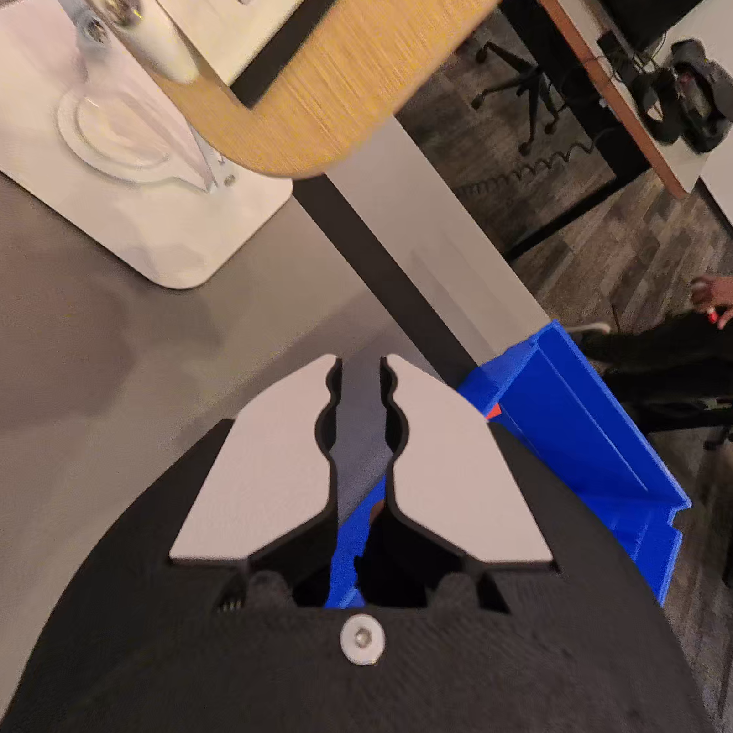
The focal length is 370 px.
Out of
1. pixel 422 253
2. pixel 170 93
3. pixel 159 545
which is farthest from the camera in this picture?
pixel 422 253

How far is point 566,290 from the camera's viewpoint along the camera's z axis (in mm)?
2198

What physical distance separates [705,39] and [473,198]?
2585 millimetres

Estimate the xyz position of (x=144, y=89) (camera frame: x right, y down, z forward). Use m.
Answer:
(-0.179, -0.223, 0.306)

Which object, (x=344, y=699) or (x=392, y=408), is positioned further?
(x=392, y=408)

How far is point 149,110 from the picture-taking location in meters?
0.30

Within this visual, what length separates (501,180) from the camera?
2188 millimetres

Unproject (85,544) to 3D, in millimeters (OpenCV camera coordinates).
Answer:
(-171, 108, 217)

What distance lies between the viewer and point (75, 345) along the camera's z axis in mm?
243

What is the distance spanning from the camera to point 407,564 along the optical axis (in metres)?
0.07

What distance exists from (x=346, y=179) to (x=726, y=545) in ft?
10.60

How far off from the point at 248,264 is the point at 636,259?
3166mm

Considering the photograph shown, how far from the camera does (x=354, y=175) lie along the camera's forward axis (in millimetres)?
391

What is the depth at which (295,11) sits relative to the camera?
0.14 metres

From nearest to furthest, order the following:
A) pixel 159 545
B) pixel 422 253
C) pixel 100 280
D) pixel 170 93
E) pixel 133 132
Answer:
pixel 159 545 → pixel 170 93 → pixel 100 280 → pixel 133 132 → pixel 422 253

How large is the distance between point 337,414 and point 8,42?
1.189 feet

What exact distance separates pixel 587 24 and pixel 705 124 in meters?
0.50

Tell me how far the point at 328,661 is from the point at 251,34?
185 mm

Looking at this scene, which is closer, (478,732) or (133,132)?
(478,732)

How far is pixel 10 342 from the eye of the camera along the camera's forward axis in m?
0.23

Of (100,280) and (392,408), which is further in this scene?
(100,280)

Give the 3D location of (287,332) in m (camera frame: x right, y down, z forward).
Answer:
(-0.067, -0.029, 0.312)

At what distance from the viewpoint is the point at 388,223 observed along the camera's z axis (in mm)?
394
